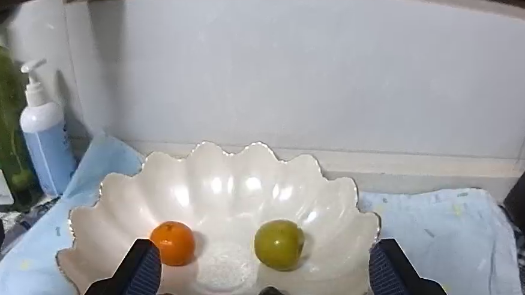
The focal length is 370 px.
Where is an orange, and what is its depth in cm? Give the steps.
Pixel: (171, 237)
Edges: (164, 222), (186, 264)
Apparent size = √((186 - 164)² + (264 - 222)²) = 47 px
Actual size ≈ 4.5 cm
Depth = focal length × actual size / apparent size = 370 × 4.5 / 47 = 35.4 cm
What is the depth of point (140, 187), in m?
0.392
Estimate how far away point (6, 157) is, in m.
0.382
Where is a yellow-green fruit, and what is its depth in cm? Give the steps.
Pixel: (278, 243)
Edges: (273, 268), (283, 219)
Apparent size = √((283 - 273)² + (268 - 219)²) = 50 px
Actual size ≈ 4.6 cm
Depth = focal length × actual size / apparent size = 370 × 4.6 / 50 = 34.0 cm
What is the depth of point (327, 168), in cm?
43.9
